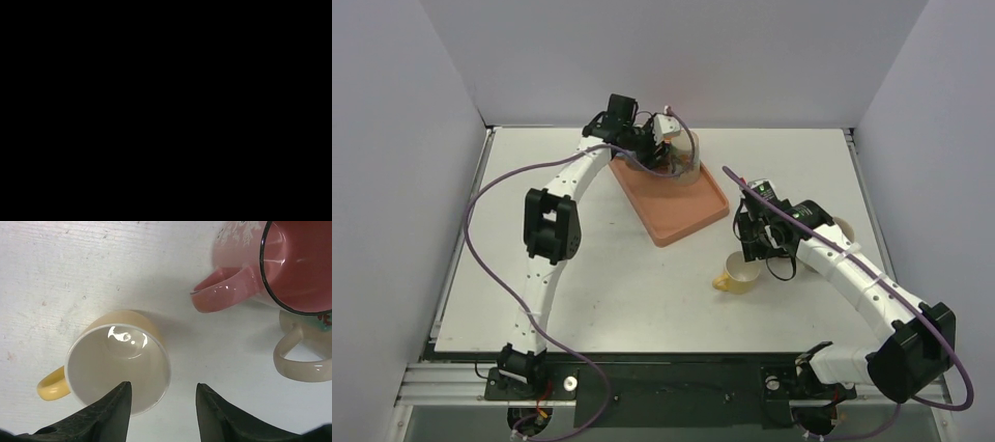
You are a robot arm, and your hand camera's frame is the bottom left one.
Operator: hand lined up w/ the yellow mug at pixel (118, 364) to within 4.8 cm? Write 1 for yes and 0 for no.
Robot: 0
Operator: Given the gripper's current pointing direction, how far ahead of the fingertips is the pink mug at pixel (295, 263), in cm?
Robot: 14.1
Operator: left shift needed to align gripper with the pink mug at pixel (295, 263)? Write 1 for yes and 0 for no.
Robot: 0
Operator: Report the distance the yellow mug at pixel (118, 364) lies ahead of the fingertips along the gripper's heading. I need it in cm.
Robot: 8.4
